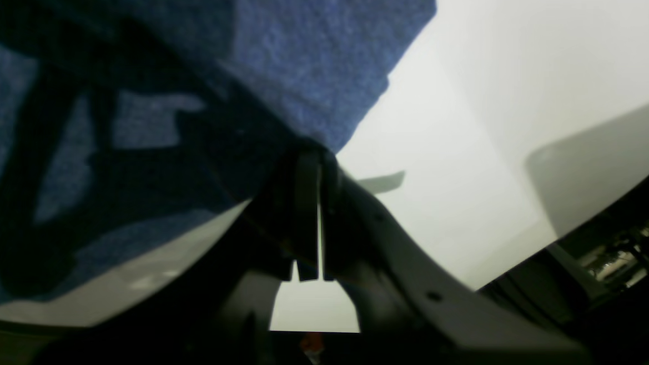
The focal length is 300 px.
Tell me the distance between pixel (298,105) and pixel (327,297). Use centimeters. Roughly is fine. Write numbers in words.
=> Fourteen centimetres.
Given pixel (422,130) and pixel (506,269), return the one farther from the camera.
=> Pixel (506,269).
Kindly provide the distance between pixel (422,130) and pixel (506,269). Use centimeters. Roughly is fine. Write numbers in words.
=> Twenty-three centimetres.
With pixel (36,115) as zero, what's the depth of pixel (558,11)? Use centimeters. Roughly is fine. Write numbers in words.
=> Two centimetres.
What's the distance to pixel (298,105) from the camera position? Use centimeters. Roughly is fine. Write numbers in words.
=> Nine centimetres.
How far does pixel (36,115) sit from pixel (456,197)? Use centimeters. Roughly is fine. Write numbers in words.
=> Seventeen centimetres.
